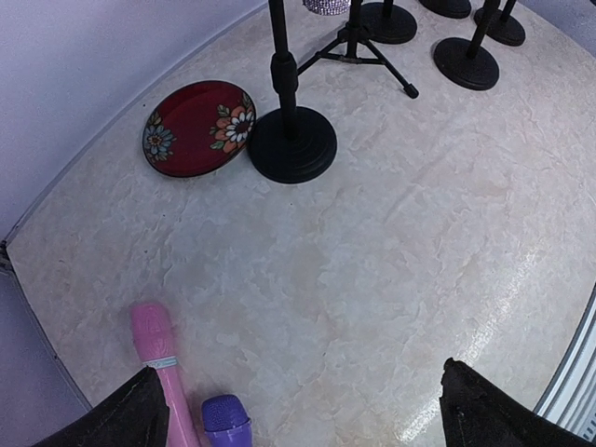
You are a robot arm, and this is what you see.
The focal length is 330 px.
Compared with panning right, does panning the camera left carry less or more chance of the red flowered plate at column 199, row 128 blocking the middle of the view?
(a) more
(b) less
a

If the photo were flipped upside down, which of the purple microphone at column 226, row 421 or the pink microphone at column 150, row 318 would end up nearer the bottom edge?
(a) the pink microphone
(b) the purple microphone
a

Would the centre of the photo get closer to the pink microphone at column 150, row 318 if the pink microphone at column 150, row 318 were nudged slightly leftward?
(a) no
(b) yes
a

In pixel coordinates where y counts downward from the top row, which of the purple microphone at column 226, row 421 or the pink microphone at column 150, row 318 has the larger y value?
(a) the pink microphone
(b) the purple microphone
b

